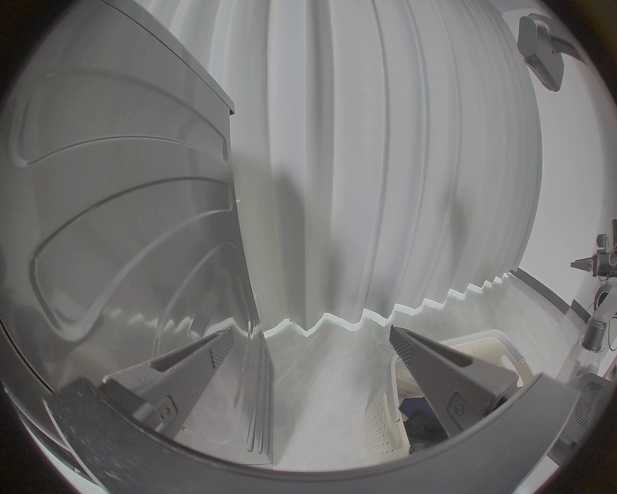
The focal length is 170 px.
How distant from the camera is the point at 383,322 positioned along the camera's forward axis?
0.755 metres

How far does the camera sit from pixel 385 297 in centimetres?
72.0

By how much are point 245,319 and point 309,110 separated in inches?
21.28

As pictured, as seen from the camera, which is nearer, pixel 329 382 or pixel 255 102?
pixel 255 102

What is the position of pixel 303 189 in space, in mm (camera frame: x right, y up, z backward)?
(-11, 162, -464)

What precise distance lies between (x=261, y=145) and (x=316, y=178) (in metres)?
0.198

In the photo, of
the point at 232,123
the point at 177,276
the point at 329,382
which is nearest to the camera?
the point at 177,276

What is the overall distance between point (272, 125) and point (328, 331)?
84.8cm

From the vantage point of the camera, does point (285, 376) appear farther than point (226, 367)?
Yes

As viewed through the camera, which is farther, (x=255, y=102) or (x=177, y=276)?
(x=255, y=102)

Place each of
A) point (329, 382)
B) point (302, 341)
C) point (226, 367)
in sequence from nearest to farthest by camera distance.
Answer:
point (226, 367) → point (329, 382) → point (302, 341)

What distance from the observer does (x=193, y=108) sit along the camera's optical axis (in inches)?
5.25

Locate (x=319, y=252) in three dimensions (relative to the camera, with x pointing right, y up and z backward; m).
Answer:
(0.044, -0.023, -0.601)

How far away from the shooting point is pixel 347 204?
22.19 inches

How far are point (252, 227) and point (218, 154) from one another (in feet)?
1.010

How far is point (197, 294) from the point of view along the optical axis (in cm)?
15.9

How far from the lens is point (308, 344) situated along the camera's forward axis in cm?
66.8

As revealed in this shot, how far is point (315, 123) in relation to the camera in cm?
40.7

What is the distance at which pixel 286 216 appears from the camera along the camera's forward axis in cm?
53.8

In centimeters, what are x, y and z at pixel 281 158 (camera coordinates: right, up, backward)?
(-7.9, 27.0, -47.4)

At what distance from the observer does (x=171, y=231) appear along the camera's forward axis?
12.2 centimetres

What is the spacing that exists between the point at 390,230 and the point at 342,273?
259 mm

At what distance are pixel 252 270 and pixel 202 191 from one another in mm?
412
